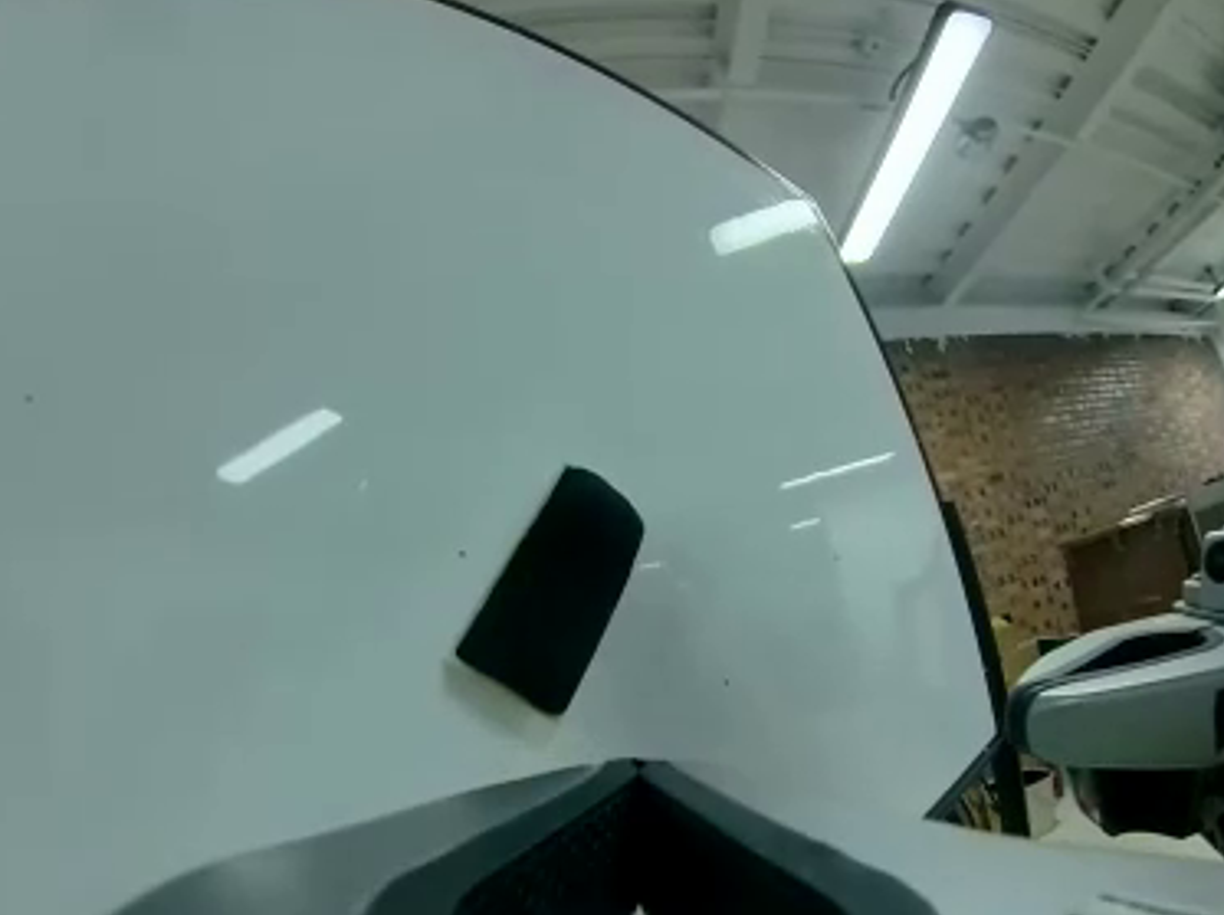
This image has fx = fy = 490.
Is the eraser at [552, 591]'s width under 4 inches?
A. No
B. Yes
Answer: B.
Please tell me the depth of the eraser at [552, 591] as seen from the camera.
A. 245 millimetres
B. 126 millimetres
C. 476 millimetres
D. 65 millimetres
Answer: A.
